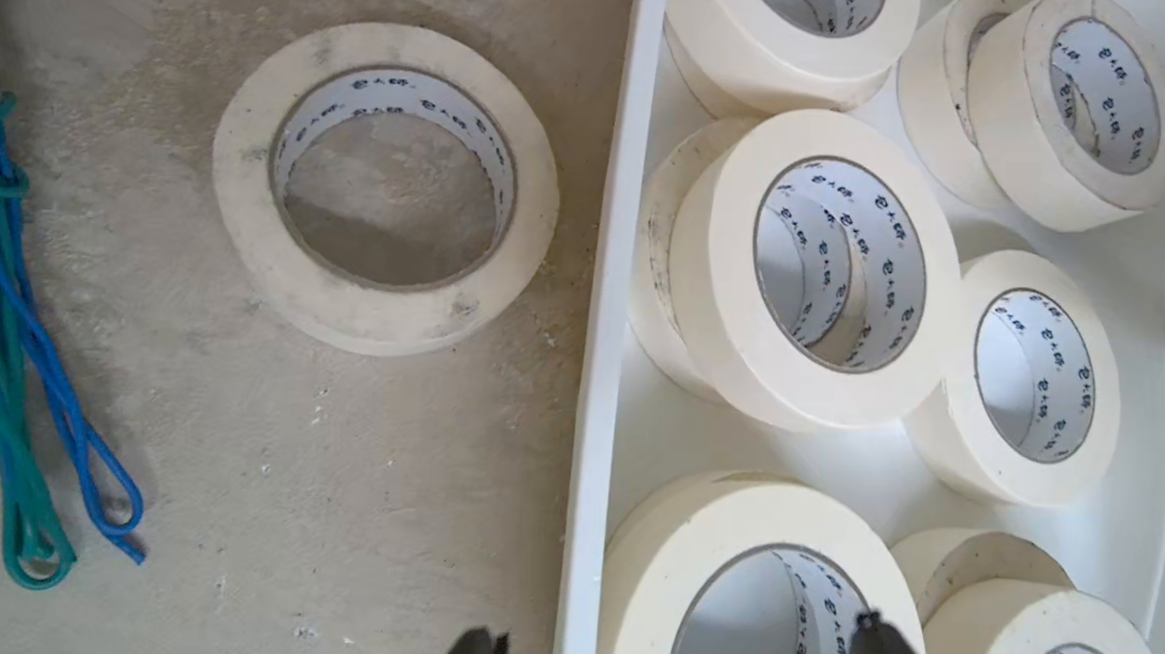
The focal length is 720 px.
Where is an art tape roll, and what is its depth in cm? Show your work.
Position in the image: (348, 72)
Edge pixels: (307, 37), (468, 335)
Size in the image = √((468 - 307)² + (335 - 37)²) = 339 px
Actual size ≈ 11.3 cm
Distance = focal length · actual size / size in the image = 720 · 11.3 / 339 = 24.0 cm
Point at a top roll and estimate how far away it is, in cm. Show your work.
Position in the image: (1065, 157)
Edge pixels: (1033, 3), (1113, 222)
Size in the image = √((1113 - 1033)² + (222 - 3)²) = 233 px
Actual size ≈ 10.9 cm
Distance = focal length · actual size / size in the image = 720 · 10.9 / 233 = 33.7 cm
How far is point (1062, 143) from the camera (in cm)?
34.6
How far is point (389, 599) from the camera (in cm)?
25.6
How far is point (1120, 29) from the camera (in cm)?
38.8
